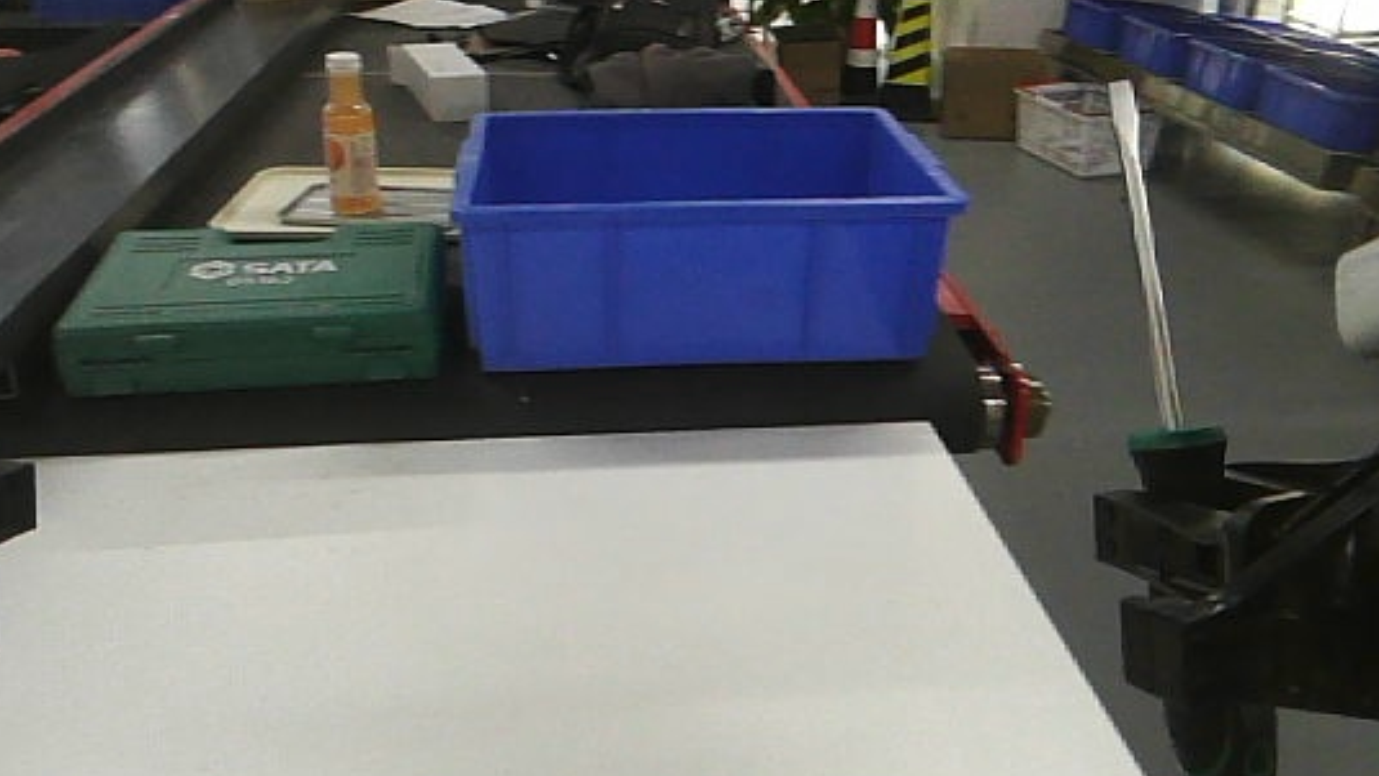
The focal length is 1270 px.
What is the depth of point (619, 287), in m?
1.176
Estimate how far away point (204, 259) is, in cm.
132.7
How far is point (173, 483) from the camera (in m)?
1.138
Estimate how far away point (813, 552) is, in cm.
103.1
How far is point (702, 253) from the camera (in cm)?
117.9
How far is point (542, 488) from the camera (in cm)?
112.6
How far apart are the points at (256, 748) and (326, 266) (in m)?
0.593
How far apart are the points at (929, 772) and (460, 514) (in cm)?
45.9
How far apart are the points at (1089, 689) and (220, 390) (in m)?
0.798
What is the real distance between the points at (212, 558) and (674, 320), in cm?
46.4
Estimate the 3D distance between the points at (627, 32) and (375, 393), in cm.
127.9
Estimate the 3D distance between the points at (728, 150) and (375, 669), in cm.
79.3
